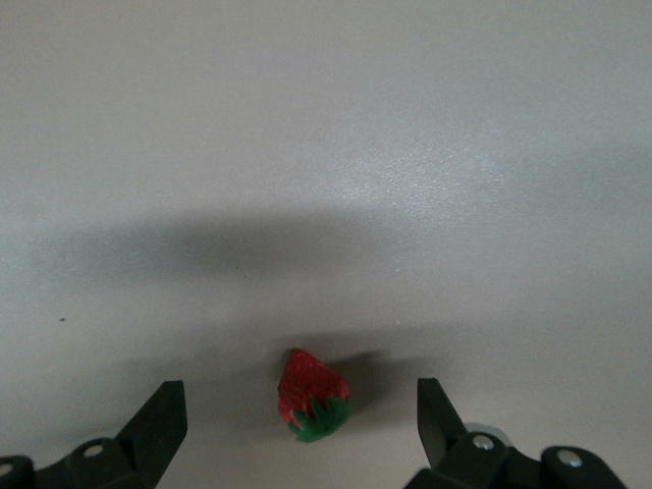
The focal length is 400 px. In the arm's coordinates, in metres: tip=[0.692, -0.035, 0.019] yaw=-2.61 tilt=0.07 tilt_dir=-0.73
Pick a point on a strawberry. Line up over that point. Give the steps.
Strawberry: pixel (311, 398)
Spot straight below the gripper: (303, 384)
Gap right in the picture ≈ 0.004 m
Gap up in the picture ≈ -0.006 m
Picture right, in the arm's axes = (cos(yaw), sin(yaw)) = (cos(-2.61), sin(-2.61)) = (-0.862, -0.507)
Picture up, in the arm's axes = (-sin(yaw), cos(yaw)) = (0.507, -0.862)
Move = gap right × picture right + gap up × picture up = 0.004 × (-0.862, -0.507) + (-0.006) × (0.507, -0.862) = (-0.006, 0.003) m
Target = tip + move = (0.692, -0.035) + (-0.006, 0.003) = (0.686, -0.032) m
Distance to move = √((-0.006)² + 0.003²) = 0.007 m
Already lined up (within 0.02 m)? 0.007 < 0.02, so yes
